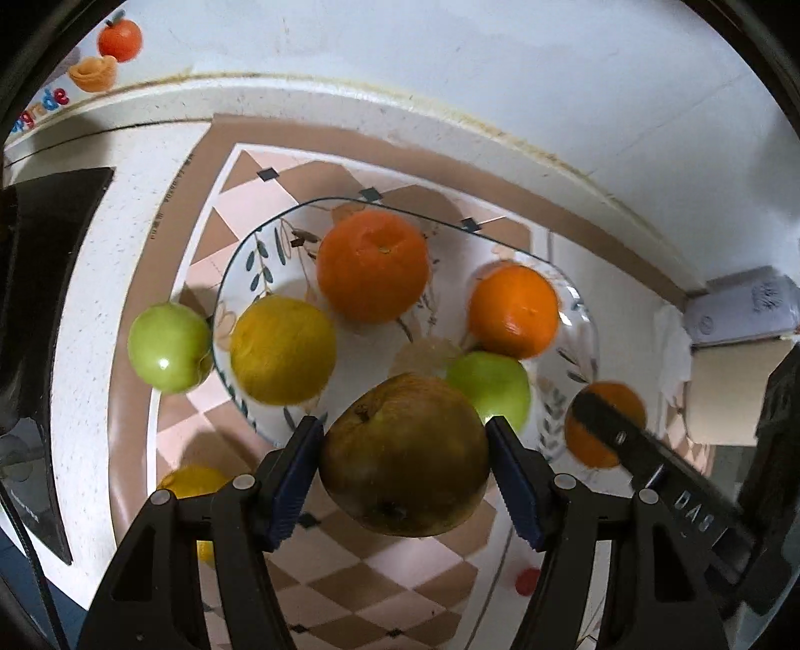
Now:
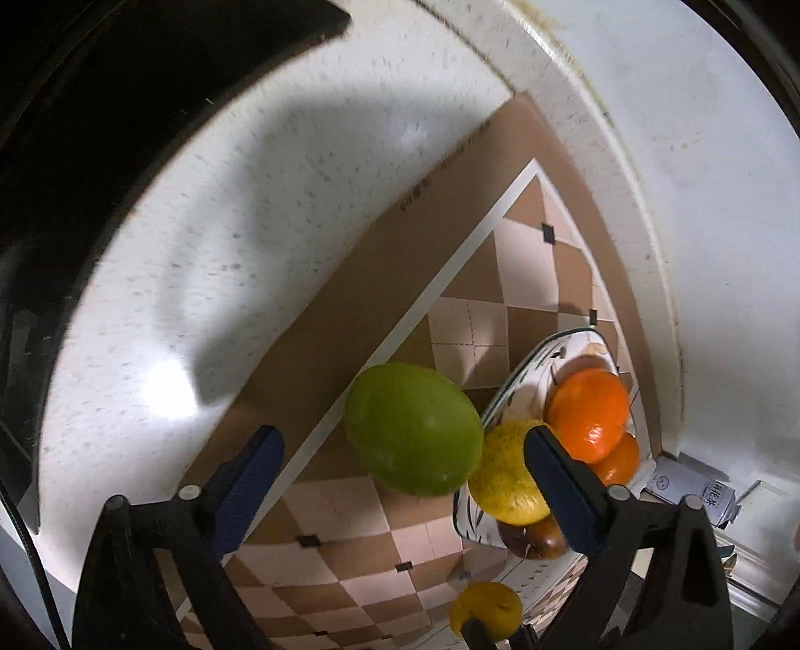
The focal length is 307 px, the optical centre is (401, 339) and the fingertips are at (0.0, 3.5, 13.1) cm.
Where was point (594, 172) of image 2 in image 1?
[285, 107]
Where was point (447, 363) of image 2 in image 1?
[211, 300]
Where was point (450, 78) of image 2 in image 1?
[168, 150]
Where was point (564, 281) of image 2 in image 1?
[303, 190]
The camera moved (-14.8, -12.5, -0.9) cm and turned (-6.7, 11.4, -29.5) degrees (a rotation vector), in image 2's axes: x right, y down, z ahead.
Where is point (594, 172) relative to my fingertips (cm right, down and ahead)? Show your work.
Same point in image 1: (285, 107)
Lens distortion: too large to triangulate
Estimated depth: about 16.0 cm
Right of the camera: about 13.6 cm
Down from the camera: about -11.8 cm
Offset = (right, down, depth) - fingertips = (13.6, -11.8, 16.0) - (0.0, 3.5, 13.1) = (13.6, -15.3, 2.9) cm
Between the fingers? no
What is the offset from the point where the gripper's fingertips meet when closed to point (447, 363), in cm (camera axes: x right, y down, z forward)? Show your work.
Same point in image 1: (211, 300)
Lens distortion: too large to triangulate
Estimated depth: about 15.4 cm
Right of the camera = (x - centre x) * depth / focal length = (447 - 401) * 15.4 / 307 = 2.3 cm
Down from the camera = (y - centre y) * depth / focal length = (363 - 339) * 15.4 / 307 = 1.2 cm
Offset = (right, down, depth) - fingertips = (2.3, 1.2, 15.4) - (0.0, 3.5, 13.1) = (2.3, -2.3, 2.3) cm
Between the fingers? no
